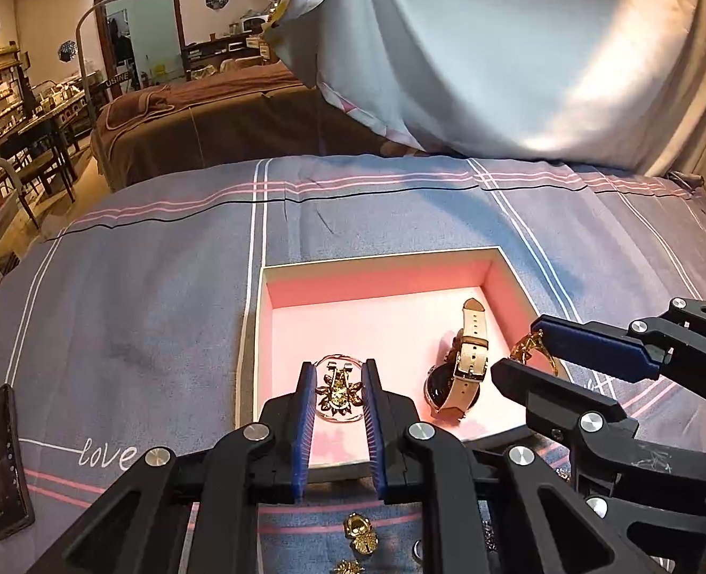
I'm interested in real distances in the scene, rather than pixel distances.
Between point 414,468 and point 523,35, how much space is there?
549mm

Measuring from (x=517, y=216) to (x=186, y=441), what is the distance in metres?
0.421

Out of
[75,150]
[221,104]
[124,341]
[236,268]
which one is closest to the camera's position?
[124,341]

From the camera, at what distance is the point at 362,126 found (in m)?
0.506

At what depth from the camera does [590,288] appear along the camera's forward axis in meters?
0.299

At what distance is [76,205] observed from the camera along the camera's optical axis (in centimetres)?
169.7

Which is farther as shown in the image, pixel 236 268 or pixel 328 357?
pixel 236 268

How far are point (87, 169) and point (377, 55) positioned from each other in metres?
3.131

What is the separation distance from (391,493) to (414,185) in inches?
14.74

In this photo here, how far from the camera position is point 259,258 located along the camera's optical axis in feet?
1.028

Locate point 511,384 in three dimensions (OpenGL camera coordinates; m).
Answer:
(0.059, -0.036, -0.107)

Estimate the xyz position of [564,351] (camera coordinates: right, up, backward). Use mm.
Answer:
(87, -26, -111)

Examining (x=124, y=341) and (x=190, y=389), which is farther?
(x=124, y=341)

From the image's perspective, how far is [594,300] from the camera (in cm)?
28.8

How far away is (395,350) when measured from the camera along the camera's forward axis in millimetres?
248

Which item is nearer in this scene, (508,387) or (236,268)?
(508,387)

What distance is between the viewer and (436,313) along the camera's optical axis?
0.271 meters

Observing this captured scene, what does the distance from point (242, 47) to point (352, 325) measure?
4778mm

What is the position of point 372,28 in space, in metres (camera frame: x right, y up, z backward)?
(0.034, 0.391, -0.380)

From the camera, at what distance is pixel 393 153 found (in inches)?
24.04

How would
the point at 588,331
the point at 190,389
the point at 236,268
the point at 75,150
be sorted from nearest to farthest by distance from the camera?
1. the point at 588,331
2. the point at 190,389
3. the point at 236,268
4. the point at 75,150

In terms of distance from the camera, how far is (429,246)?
12.64 inches

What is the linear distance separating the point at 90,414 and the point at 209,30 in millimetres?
5055
